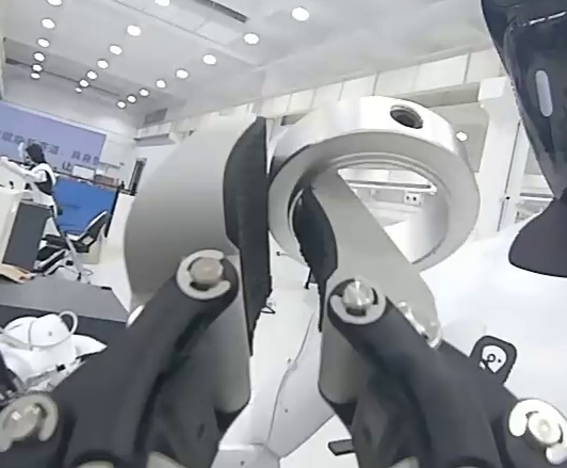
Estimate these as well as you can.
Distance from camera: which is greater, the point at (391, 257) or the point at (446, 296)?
point at (446, 296)
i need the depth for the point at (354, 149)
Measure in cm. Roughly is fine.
11
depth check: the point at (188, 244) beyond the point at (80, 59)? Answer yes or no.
no
